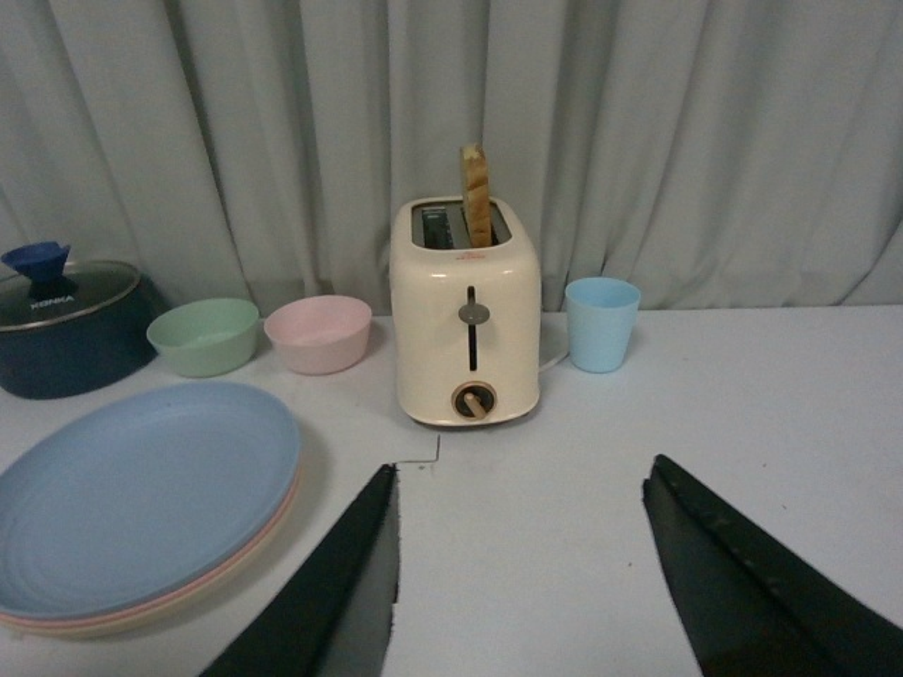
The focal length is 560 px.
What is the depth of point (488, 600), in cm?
36.4
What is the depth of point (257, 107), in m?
0.581
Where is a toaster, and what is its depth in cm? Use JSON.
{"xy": [466, 302], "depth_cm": 44.8}
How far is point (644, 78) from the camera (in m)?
0.552
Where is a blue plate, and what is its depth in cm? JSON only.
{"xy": [138, 497], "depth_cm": 45.4}
